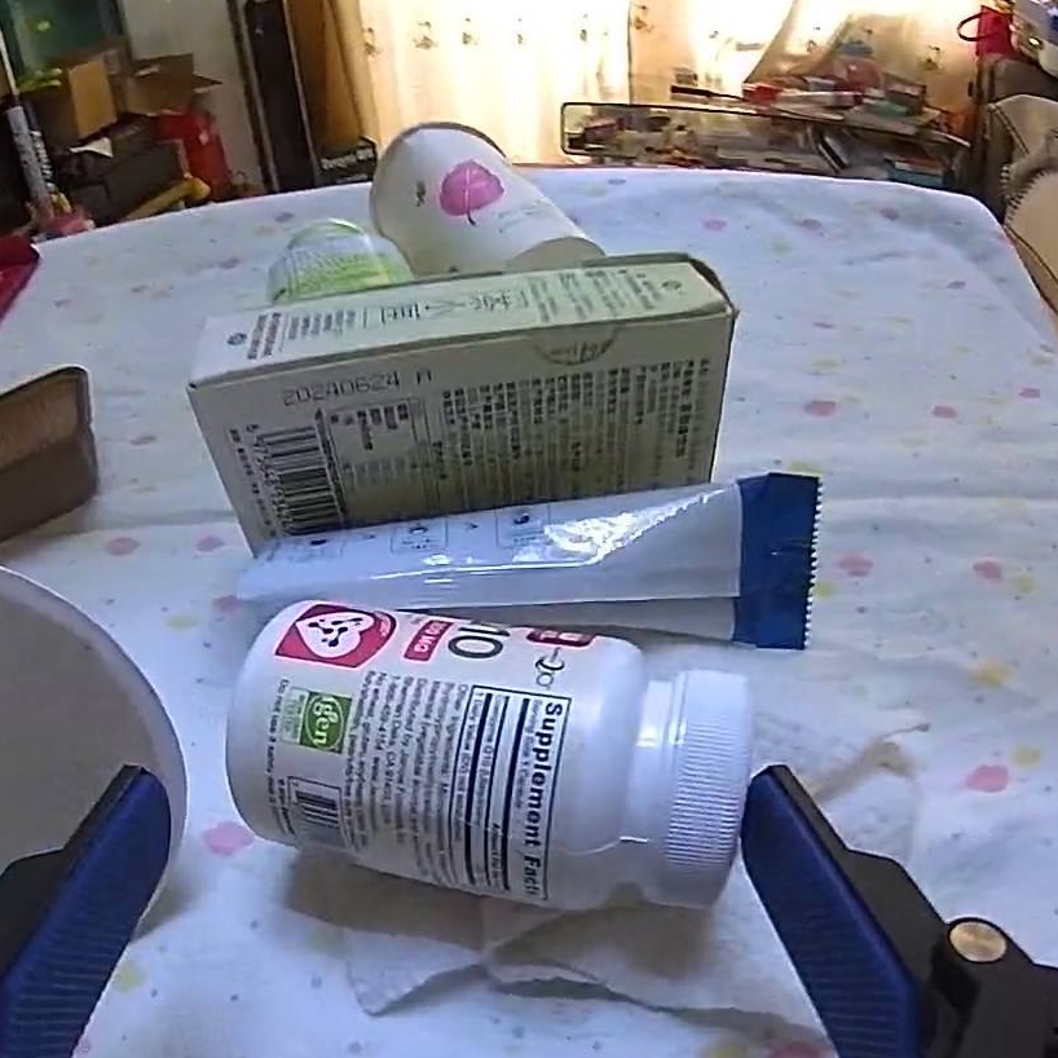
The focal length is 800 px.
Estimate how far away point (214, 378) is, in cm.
15.7
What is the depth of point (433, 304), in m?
0.17
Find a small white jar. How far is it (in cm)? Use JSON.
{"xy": [514, 762], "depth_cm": 11.2}
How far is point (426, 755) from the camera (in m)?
0.12
